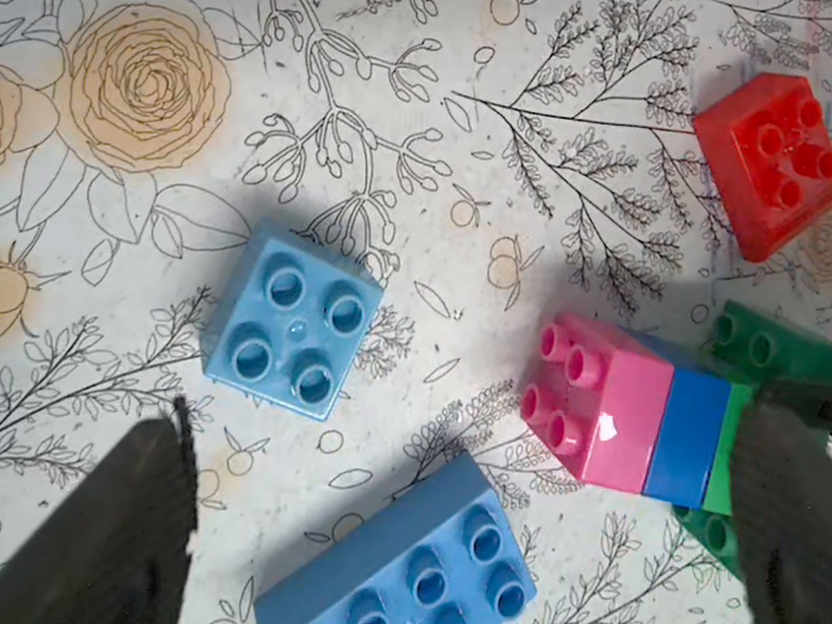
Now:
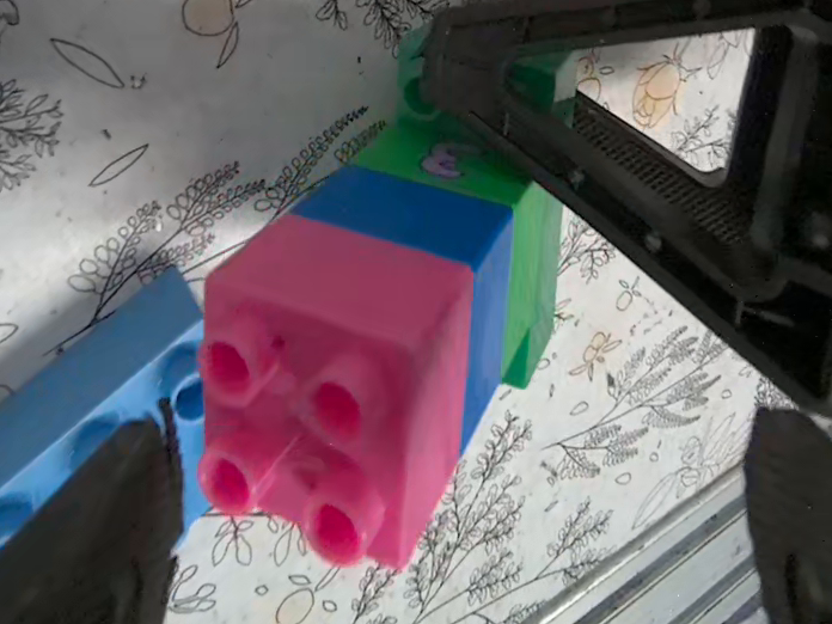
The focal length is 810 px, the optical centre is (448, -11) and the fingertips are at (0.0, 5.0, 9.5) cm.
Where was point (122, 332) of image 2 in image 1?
[432, 493]
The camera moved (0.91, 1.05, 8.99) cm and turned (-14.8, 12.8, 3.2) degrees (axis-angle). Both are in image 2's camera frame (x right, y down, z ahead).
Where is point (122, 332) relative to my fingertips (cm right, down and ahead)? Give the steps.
In image 1: (432, 493)
Lens distortion: small
With the camera's turn undone = (432, 493) rotated by (14.8, -12.8, -3.2) degrees = (279, 251)
Shift in x = 279 − 122 = 157 px
Pixels from centre = 279 − 448 = -169 px
Depth = (focal length × move right − pixels from centre × move ahead) ÷ shift = (810 × 0.91 − (-169) × 8.99) ÷ 157 = (737.1 − (-1519.31)) ÷ 157 = 2256.41 ÷ 157 = 14.4 cm
Right of the camera ≈ -5.8 cm
Down from the camera ≈ 5.7 cm
From the fingertips = (right, down, depth) − fingertips = (-5.8, 5.7, 14.4) − (0.0, 5.0, 9.5) = (-5.8, 0.7, 4.9) cm
Between the fingers? no
